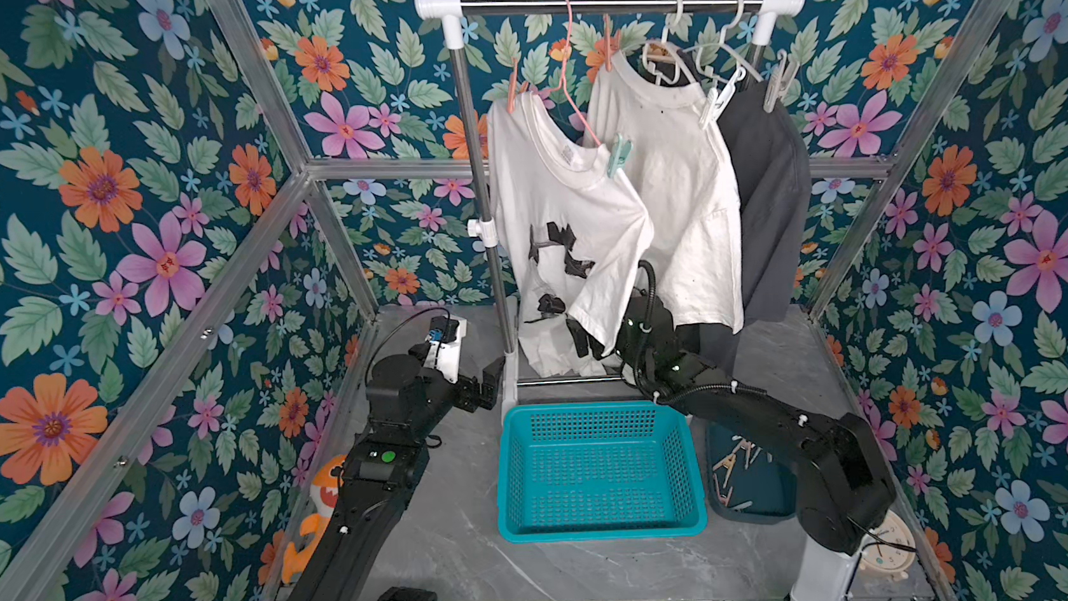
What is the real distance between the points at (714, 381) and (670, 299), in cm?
16.4
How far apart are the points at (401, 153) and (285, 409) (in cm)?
56.1
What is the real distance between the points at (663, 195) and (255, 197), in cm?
71.6
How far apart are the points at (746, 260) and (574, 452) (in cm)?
51.5
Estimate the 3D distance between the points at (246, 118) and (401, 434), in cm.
66.4
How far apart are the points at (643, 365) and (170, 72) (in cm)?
78.9
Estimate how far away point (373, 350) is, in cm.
115.4
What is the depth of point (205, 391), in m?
0.727
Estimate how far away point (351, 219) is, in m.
1.055
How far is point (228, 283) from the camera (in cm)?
72.7
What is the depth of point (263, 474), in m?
0.859
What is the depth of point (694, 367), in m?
0.657
